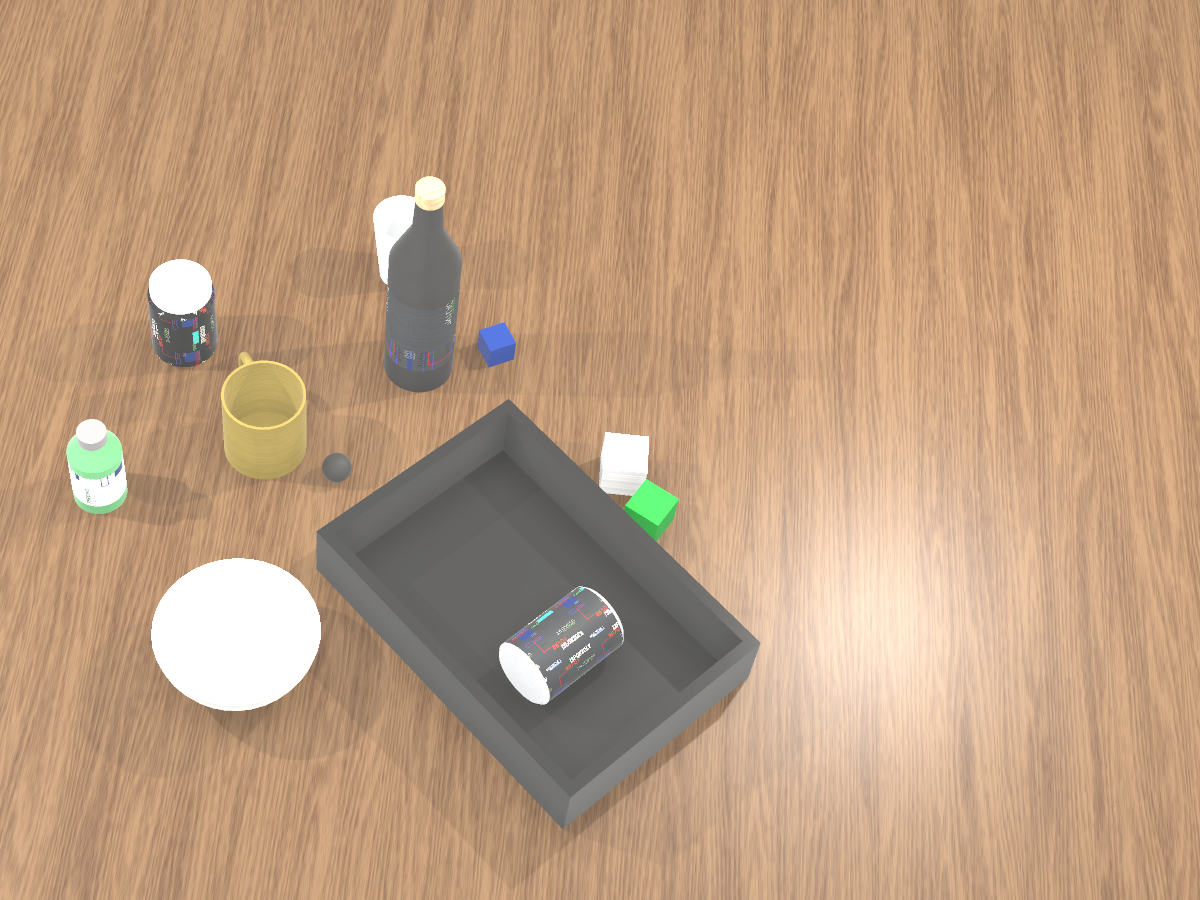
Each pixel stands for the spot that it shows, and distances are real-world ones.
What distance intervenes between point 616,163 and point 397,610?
0.711 meters

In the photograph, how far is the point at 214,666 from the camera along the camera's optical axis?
2.161 metres

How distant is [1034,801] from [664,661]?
1.309 feet

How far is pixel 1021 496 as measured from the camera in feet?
7.836

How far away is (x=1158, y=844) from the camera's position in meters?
2.172

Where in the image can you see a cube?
(652, 508)

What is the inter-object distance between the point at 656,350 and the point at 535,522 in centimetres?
27.4

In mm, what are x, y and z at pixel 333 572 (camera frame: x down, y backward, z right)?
(125, -2206, -272)

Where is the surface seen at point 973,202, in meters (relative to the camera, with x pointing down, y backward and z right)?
(-0.300, -2.619, 0.453)

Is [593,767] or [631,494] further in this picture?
[631,494]

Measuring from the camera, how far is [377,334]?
2413 mm

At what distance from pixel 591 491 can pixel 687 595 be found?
0.149m

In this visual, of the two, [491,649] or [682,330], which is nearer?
[491,649]

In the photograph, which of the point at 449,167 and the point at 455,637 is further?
the point at 449,167

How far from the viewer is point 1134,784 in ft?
7.240

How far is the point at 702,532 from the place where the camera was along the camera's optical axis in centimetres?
231.7

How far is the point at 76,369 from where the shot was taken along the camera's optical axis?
2343mm

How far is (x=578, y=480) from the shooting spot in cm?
224.6
